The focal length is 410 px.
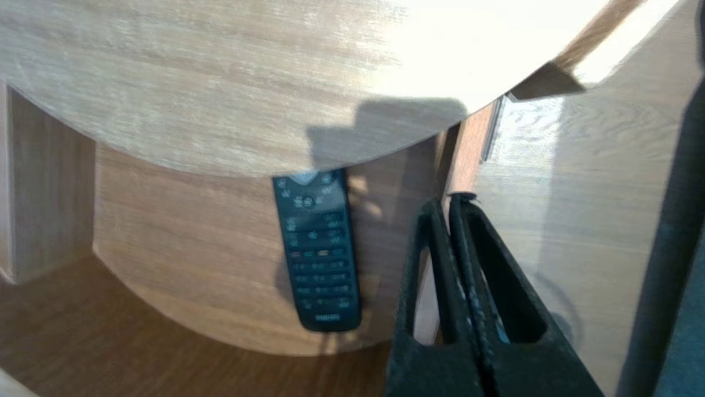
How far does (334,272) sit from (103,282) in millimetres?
183

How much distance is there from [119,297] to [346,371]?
18.4cm

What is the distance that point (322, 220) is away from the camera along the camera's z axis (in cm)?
28.8

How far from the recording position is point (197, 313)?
1.080 ft

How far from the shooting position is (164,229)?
323 millimetres

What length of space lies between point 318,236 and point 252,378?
0.115 meters

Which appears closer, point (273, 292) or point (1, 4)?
point (1, 4)

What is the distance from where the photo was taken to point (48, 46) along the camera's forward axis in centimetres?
19.9

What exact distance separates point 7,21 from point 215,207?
15.6 cm

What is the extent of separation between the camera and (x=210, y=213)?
1.033 ft

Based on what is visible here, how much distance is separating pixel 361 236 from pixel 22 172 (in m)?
0.223

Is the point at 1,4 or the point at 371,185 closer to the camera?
the point at 1,4

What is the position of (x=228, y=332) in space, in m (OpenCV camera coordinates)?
(-0.097, 0.106, 0.328)

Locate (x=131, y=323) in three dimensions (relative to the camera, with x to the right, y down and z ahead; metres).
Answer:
(-0.163, 0.093, 0.311)

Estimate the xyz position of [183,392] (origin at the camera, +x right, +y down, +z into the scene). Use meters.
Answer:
(-0.111, 0.129, 0.275)

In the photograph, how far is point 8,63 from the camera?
20.4 cm

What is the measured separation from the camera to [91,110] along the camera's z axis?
0.666 feet

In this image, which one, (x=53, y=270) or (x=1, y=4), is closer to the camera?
(x=1, y=4)

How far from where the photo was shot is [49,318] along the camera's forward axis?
10.93 inches

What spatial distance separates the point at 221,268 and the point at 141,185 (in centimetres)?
8.8

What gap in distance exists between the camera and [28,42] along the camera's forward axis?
0.655ft
